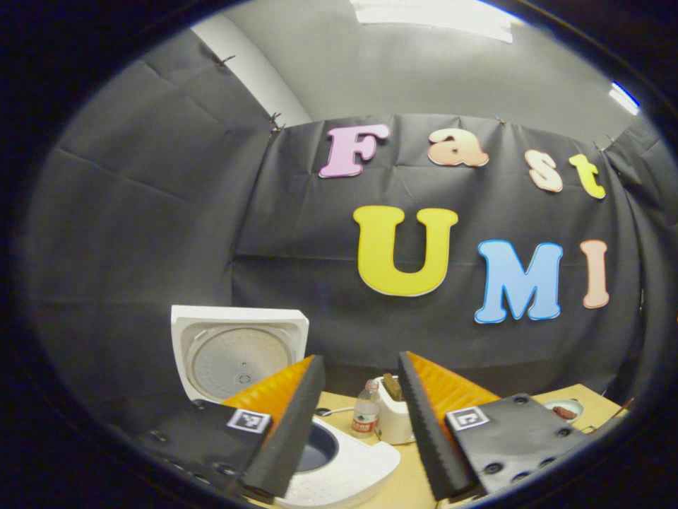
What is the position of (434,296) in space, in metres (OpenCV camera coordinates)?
(0.301, 0.152, 0.656)

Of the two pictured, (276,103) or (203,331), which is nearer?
(203,331)

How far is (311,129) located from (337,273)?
3.021 ft

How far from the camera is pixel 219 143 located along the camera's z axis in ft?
2.583

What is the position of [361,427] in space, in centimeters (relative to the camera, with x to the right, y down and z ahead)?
(4.1, 47.8, 39.4)

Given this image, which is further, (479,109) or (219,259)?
(479,109)

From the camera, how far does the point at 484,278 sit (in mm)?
615

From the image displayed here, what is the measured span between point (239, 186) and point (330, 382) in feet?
3.315

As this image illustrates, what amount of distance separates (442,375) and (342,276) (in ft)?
2.159

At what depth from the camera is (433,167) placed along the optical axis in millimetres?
762

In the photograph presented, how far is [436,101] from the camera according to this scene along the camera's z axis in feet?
6.117

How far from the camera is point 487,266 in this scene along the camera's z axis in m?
0.618

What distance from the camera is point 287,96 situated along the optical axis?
2.302m

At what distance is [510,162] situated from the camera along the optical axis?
2.165 ft

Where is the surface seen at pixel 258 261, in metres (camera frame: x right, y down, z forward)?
(-0.334, 0.034, 0.886)

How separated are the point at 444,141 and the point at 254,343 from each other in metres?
1.040

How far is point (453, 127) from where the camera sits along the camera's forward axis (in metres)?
0.794

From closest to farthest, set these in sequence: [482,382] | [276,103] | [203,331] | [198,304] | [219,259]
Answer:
[203,331]
[482,382]
[198,304]
[219,259]
[276,103]

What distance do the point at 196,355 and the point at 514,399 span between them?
1.323ft

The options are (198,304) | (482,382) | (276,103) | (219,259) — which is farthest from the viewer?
(276,103)

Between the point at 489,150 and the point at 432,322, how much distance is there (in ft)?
2.712

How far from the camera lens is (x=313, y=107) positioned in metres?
2.693

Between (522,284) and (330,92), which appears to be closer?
(522,284)
